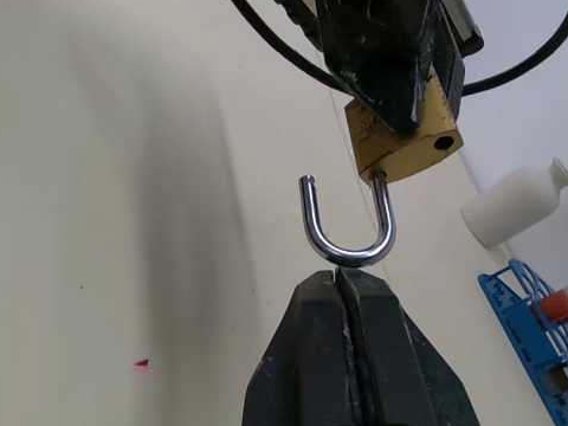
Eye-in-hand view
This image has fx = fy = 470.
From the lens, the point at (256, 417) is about 6 cm away.
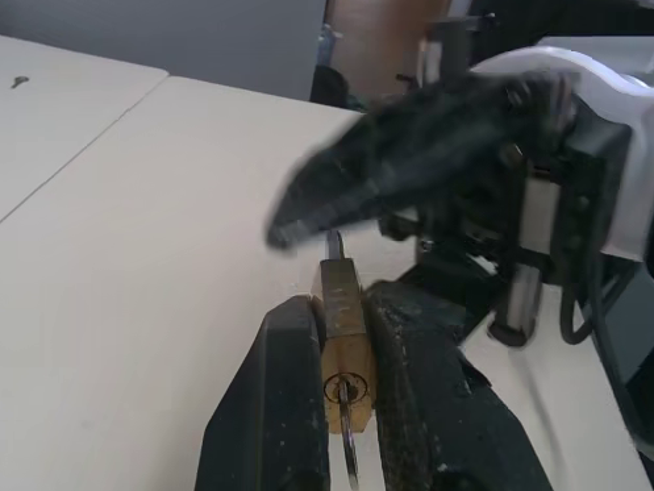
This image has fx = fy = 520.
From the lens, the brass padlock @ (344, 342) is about 9 cm away.
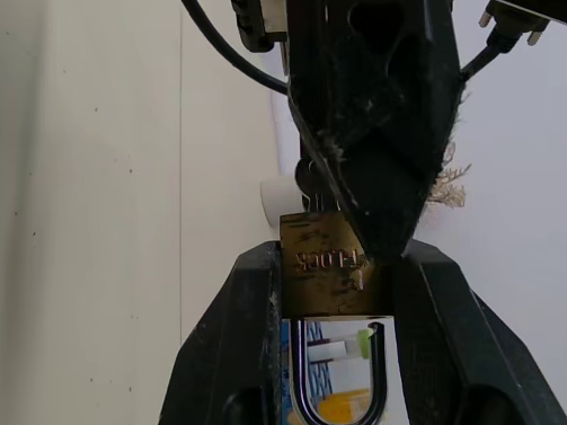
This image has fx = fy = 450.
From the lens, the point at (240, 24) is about 12 cm away.
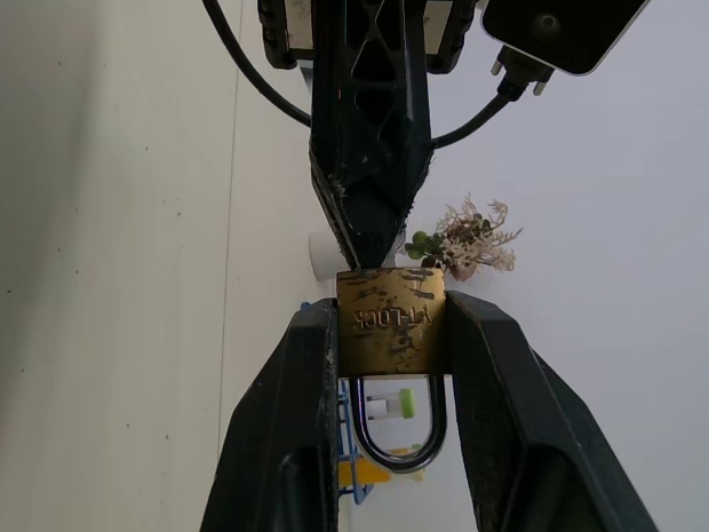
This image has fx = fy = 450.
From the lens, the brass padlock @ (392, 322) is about 10 cm away.
